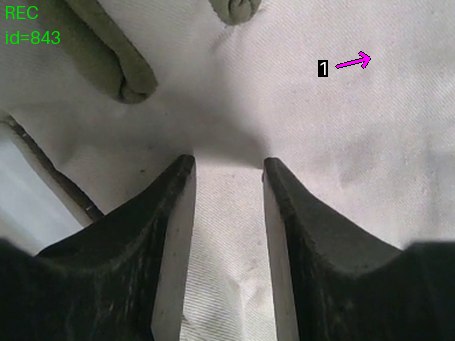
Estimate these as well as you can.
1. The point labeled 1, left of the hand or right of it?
right
